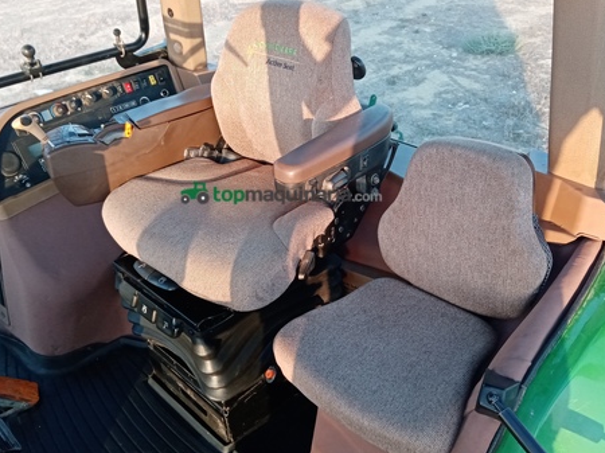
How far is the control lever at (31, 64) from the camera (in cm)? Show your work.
Edges: (23, 45), (36, 78)
Real size ≈ 10.0 cm
Size in the image = √((36 - 23)² + (78 - 45)²) = 35 px
Focal length ≈ 550 px
Depth = focal length × real size / size in the image = 550 × 10.0 / 35 = 157.1 cm
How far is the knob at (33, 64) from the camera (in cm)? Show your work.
Edges: (24, 44), (35, 78)
Real size ≈ 10.0 cm
Size in the image = √((35 - 24)² + (78 - 44)²) = 36 px
Depth = focal length × real size / size in the image = 550 × 10.0 / 36 = 152.8 cm
